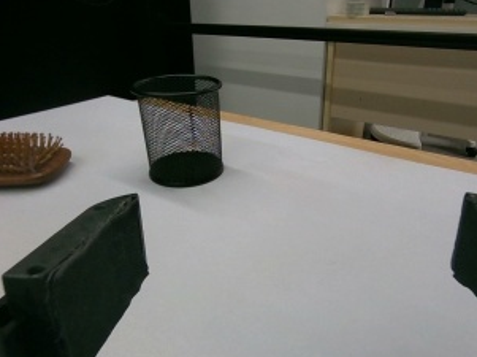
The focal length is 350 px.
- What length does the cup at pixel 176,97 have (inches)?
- 5 in
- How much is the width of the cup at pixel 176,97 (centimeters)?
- 8 cm
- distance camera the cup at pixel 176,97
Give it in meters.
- 0.31 m
